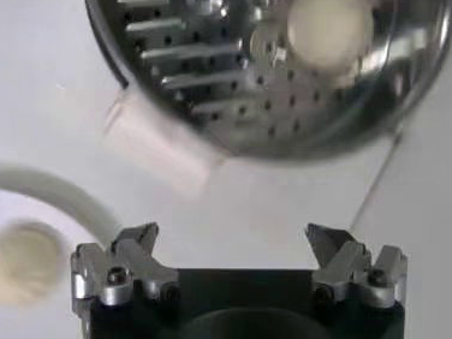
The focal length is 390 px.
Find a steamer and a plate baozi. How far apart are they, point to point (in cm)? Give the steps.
Steamer: pixel (188, 25), depth ≈ 33.0 cm
Plate baozi: pixel (23, 262), depth ≈ 43.0 cm
Gap across the image ≈ 29.8 cm
Depth gap = 43.0 − 33.0 = 10.0 cm
Distance = √(gap across the image² + depth gap²) = √(29.8² + 10.0²) = 31.4 cm
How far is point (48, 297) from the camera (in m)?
0.439
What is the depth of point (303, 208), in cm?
51.9
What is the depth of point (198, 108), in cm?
33.5
